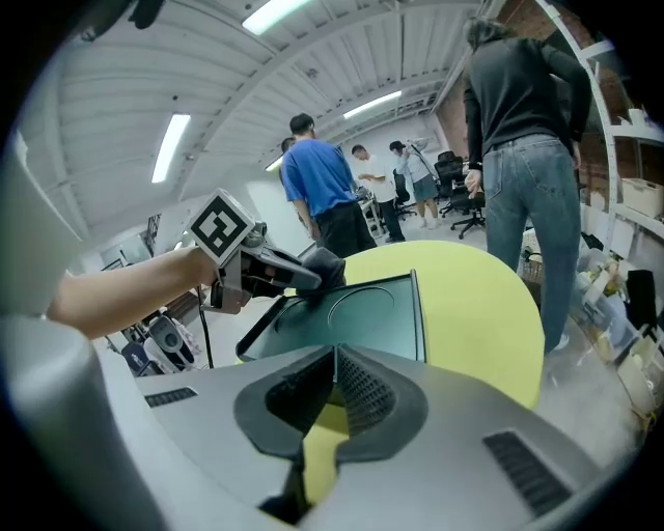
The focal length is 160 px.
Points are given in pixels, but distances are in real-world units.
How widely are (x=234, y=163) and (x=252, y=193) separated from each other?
2.915 ft

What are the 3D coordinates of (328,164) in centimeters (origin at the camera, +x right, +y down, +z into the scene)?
(-6.6, -77.2, 102.9)

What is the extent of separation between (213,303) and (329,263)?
0.627 ft

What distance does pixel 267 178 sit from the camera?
4036mm

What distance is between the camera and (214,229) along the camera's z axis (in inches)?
6.10

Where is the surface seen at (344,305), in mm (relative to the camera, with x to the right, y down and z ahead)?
(10, 48, 206)

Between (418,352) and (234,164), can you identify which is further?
(234,164)

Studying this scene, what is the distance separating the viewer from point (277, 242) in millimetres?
4124

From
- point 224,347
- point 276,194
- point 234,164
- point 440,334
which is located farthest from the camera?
point 276,194

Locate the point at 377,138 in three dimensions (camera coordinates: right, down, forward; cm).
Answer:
(122.1, -404.0, 395.0)

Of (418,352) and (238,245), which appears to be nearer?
(418,352)

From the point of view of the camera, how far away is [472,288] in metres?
0.21

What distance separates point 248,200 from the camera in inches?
141.30

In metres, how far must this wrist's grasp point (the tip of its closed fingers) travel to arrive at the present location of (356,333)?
0.06

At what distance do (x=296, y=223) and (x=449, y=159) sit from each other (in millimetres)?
4369

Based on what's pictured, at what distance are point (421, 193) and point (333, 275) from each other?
2902 mm

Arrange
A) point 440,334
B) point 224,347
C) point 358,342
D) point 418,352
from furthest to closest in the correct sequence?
point 224,347
point 440,334
point 358,342
point 418,352

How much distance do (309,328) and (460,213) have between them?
349.2 centimetres

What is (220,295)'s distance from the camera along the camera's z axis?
19.8 centimetres

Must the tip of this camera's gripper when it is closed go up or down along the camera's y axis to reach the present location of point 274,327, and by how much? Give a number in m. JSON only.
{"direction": "down", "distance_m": 0.038}

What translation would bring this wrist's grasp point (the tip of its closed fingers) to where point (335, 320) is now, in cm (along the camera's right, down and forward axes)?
(0.5, 1.0, 8.2)

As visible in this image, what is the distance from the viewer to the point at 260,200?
379.1 centimetres

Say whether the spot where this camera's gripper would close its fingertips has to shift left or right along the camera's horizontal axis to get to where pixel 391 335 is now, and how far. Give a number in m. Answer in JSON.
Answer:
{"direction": "right", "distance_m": 0.058}

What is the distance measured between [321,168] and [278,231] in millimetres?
3570

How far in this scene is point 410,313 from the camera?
0.486ft

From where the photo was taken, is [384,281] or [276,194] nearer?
[384,281]

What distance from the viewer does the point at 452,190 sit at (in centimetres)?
232.2
